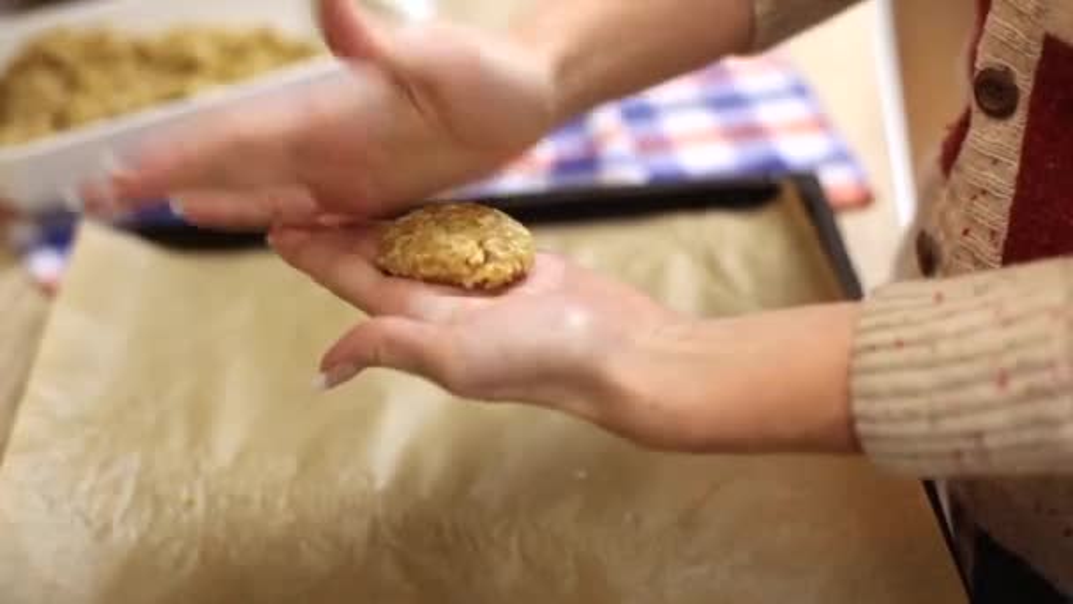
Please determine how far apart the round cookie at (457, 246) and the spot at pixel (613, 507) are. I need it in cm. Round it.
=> 14 cm.
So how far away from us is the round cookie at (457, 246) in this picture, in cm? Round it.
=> 82 cm.
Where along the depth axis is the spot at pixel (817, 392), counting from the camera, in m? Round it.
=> 0.71 m.
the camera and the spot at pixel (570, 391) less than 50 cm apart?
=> No.
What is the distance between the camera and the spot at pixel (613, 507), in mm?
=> 870 mm.
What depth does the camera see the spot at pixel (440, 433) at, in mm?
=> 922 mm.
